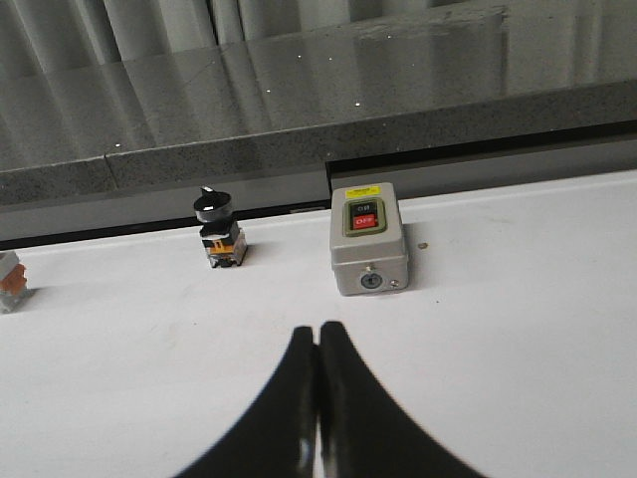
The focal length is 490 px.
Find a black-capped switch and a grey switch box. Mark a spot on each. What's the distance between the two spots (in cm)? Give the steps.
Black-capped switch: at (217, 229), depth ≈ 44.2 cm
Grey switch box: at (368, 240), depth ≈ 37.0 cm
Gap in the image plane ≈ 12.9 cm
Depth gap = 44.2 − 37.0 = 7.2 cm
Distance = √(gap in the image plane² + depth gap²) = √(12.9² + 7.2²) = 14.8 cm
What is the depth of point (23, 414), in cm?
34.5
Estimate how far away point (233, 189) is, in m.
0.53
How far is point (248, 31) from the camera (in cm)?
101.3
